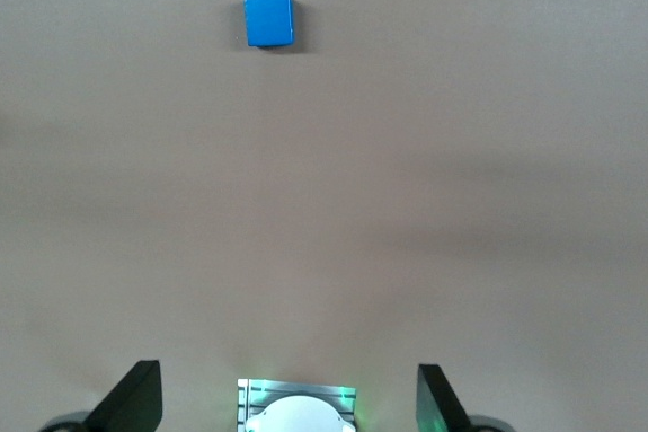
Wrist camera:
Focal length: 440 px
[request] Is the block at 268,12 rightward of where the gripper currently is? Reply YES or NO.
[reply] NO
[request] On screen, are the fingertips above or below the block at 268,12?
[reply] below
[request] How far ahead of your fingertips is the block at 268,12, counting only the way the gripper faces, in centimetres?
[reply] 33.6 cm
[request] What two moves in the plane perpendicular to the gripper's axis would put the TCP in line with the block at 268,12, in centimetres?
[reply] left by 4.5 cm; up by 24.1 cm
